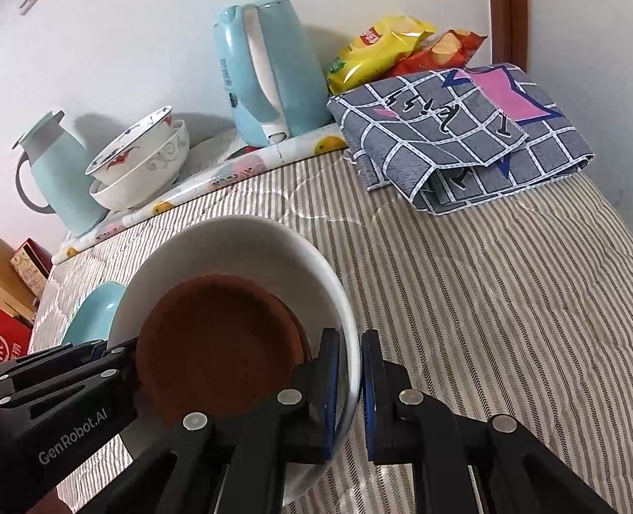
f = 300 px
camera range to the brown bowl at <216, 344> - 4.7 inches
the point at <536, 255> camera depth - 8.3 inches
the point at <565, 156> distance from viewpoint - 9.0 inches
